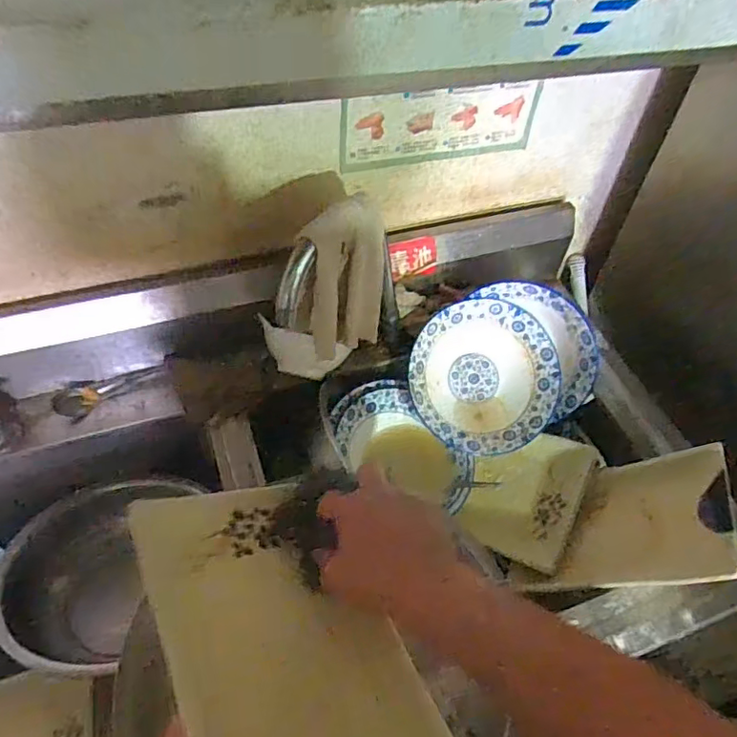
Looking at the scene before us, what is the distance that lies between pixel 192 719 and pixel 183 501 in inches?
6.05

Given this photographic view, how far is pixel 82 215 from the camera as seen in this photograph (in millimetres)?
677

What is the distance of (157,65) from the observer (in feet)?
0.761

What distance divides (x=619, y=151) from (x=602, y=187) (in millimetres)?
67

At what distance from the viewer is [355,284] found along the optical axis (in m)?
0.682

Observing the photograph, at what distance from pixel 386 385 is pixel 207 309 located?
0.284m

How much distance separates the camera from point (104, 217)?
69.1 centimetres

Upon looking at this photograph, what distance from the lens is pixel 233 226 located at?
2.519 feet

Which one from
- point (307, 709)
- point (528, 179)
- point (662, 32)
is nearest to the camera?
point (662, 32)

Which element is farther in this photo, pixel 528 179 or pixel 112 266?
pixel 528 179

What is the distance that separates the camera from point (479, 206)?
88.5cm

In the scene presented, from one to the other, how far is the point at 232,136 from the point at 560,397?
58.1cm

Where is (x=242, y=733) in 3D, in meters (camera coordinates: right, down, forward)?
(-0.083, 0.239, 0.376)

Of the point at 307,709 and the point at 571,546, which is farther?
the point at 571,546

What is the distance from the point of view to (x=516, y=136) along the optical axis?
822mm

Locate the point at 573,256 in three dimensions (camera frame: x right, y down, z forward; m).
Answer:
(0.392, -0.215, 1.087)

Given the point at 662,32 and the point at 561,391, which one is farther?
the point at 561,391

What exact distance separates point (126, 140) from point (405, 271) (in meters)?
0.406

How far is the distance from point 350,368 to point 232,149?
0.329 meters

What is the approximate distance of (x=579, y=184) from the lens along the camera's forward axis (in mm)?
942

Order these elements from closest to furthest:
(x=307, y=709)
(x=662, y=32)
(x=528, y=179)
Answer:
(x=662, y=32), (x=307, y=709), (x=528, y=179)

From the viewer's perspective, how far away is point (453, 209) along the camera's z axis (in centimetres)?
86.7

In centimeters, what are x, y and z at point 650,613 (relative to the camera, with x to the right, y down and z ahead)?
(33.5, 29.0, 66.9)
